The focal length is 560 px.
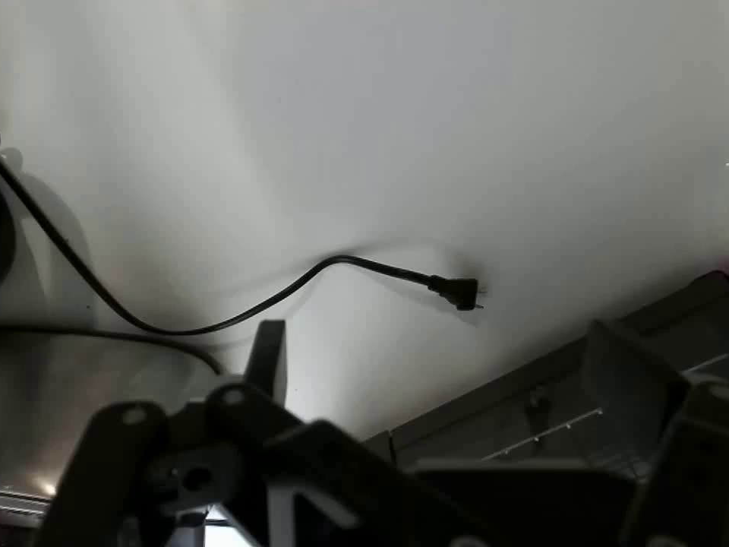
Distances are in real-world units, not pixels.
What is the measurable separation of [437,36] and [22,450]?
37.4cm

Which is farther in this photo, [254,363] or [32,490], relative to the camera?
[32,490]

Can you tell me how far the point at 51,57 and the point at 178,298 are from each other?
195mm

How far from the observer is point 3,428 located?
352 mm

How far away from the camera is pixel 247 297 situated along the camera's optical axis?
1.458 feet

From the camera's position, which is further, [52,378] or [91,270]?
[91,270]

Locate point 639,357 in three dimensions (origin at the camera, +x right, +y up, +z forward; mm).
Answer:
(66, -20, 138)

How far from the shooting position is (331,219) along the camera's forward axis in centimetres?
41.7

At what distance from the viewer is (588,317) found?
446mm

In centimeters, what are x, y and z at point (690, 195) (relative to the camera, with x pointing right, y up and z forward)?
(22.8, 5.5, 40.5)

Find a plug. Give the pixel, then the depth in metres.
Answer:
(459, 292), 0.422 metres

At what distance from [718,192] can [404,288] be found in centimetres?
22.8

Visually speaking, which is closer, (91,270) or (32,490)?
(32,490)

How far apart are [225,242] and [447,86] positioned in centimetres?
19.8

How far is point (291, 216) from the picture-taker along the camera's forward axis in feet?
1.367

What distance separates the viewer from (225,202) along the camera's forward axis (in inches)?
16.28

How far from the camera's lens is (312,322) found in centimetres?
45.3

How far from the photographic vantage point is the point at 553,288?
1.429 ft
